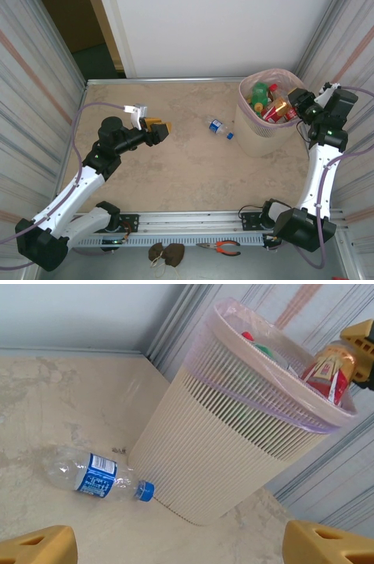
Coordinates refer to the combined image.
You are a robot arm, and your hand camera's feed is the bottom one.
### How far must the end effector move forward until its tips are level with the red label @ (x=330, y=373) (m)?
approx. 0.310 metres

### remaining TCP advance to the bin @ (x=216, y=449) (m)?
approx. 0.301 metres

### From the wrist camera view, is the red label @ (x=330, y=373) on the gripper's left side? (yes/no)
no

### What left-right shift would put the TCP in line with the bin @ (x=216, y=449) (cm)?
right 5.7 centimetres

